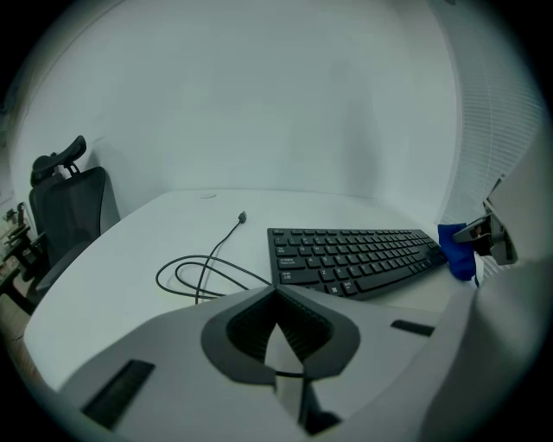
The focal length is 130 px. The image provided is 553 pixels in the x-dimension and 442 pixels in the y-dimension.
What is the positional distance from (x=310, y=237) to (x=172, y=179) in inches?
21.36

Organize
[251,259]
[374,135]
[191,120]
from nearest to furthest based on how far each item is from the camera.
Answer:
[251,259]
[191,120]
[374,135]

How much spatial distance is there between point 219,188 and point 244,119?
0.876ft

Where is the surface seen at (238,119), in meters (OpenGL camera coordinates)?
(-0.129, 0.347, -0.370)

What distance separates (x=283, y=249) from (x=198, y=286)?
10.6cm

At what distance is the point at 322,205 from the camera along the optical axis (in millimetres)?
392

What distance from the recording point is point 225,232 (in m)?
0.222

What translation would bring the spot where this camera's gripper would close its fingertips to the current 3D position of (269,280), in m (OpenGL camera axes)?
(-0.017, -0.016, -0.033)

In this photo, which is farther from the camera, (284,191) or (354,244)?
(284,191)

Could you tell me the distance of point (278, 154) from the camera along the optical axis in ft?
1.466

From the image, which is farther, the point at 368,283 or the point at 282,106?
the point at 282,106

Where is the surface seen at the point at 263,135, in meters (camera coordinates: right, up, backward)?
(-0.048, 0.299, -0.409)

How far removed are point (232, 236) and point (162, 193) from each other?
46.8cm

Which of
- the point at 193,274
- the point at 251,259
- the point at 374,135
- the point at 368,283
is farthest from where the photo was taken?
the point at 374,135

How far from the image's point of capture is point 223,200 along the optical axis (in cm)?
36.6

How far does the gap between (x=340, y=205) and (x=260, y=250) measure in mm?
342

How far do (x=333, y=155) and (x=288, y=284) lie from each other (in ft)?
1.717

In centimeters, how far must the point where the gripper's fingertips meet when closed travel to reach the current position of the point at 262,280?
4.1

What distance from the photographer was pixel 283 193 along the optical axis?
46.6 centimetres

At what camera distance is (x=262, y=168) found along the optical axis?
18.21 inches

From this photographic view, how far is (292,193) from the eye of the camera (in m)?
0.473

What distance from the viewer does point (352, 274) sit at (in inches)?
4.94

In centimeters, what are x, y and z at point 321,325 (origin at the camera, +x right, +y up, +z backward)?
(2.3, -5.3, -5.4)

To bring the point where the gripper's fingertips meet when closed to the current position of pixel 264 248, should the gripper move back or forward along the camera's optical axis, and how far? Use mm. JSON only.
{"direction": "forward", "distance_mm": 85}

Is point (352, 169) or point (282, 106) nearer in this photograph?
point (282, 106)

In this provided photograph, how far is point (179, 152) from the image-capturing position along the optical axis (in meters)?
0.379

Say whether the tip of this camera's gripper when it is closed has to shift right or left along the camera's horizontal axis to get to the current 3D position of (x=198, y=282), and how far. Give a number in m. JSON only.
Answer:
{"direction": "left", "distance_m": 0.096}
